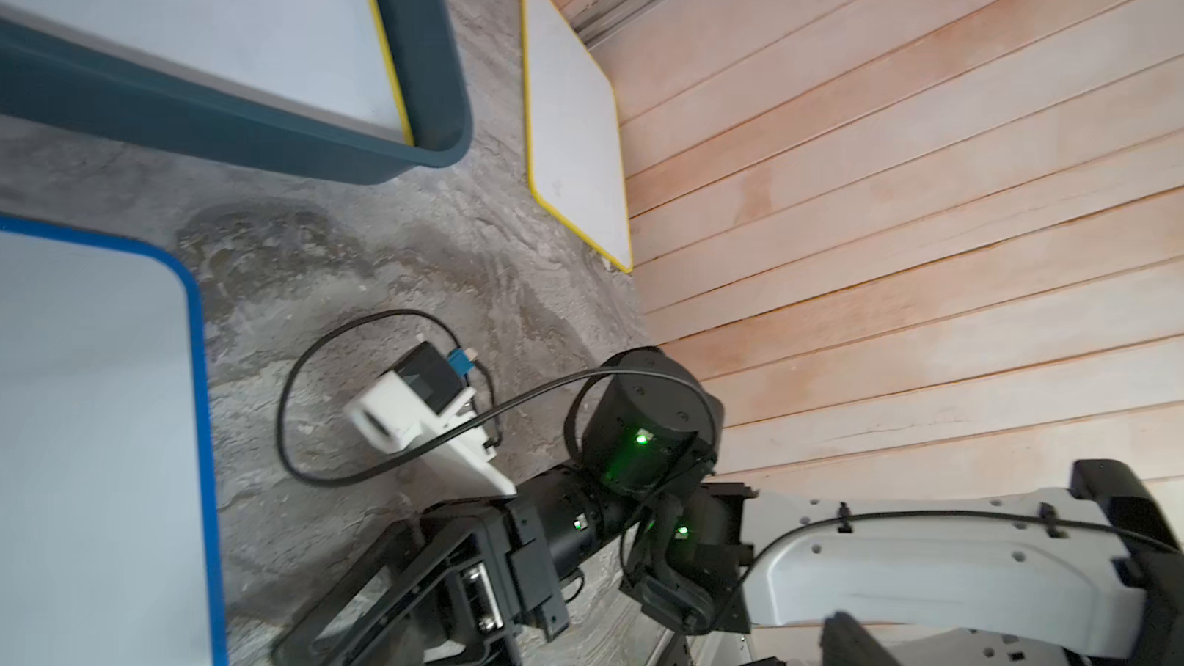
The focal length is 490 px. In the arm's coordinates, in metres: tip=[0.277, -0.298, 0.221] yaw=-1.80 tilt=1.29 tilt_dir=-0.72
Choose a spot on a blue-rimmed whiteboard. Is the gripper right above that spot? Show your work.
Blue-rimmed whiteboard: at (80, 663)
Where the gripper would land: (157, 658)
Gap right in the image ≈ -0.022 m
Gap up in the image ≈ -0.002 m
Image right, in the arm's axes = (cos(yaw), sin(yaw)) = (cos(-1.80), sin(-1.80)) = (-0.227, -0.974)
Image up, in the arm's axes = (-sin(yaw), cos(yaw)) = (0.974, -0.227)
Move = gap right × image right + gap up × image up = -0.022 × (-0.227, -0.974) + (-0.002) × (0.974, -0.227) = (0.003, 0.022) m
Target = tip + move = (0.277, -0.298) + (0.003, 0.022) = (0.280, -0.276) m
Length of the move = √(0.003² + 0.022²) = 0.022 m
Lined up (within 0.02 m)? 0.022 ≥ 0.02, so no
